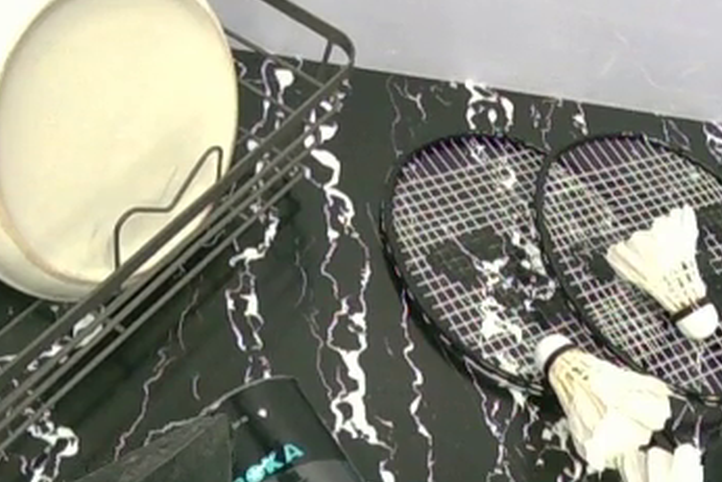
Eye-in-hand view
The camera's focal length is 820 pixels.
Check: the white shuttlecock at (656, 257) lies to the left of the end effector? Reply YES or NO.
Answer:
NO
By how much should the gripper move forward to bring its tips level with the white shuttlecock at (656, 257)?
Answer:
0.295 meters
